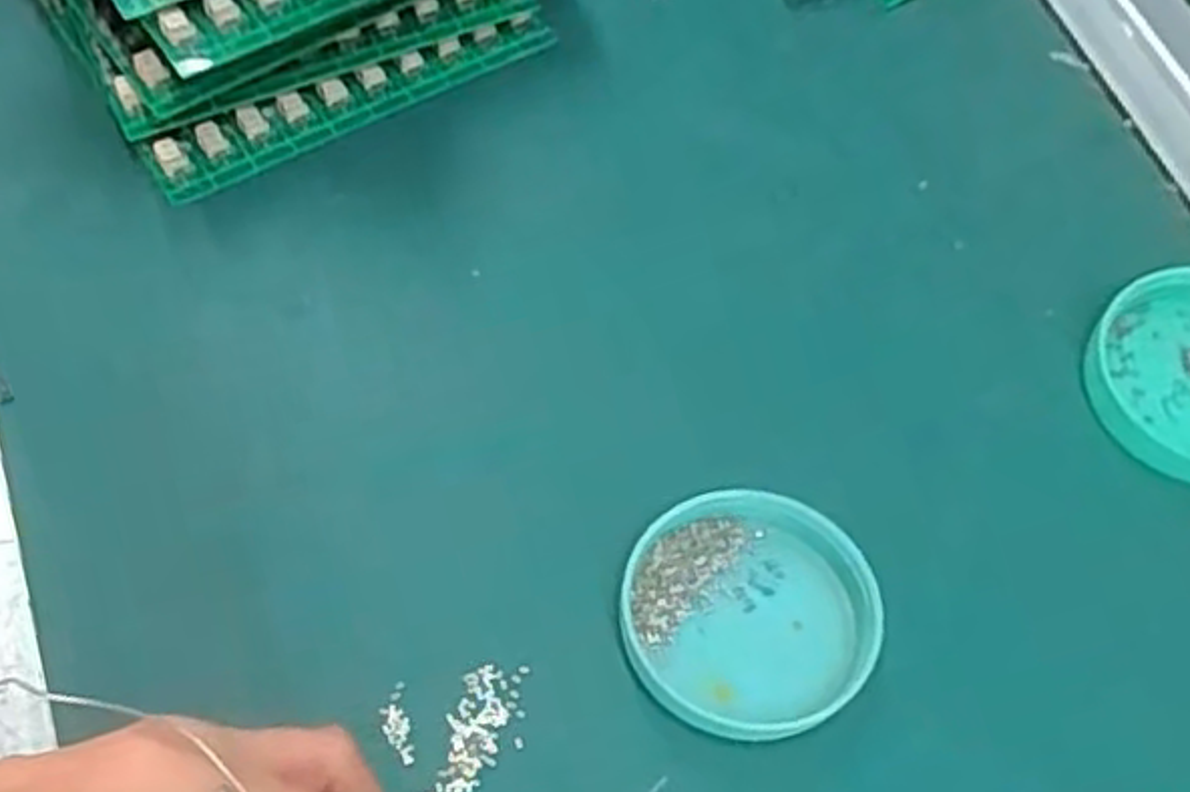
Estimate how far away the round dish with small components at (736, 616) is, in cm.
31.3
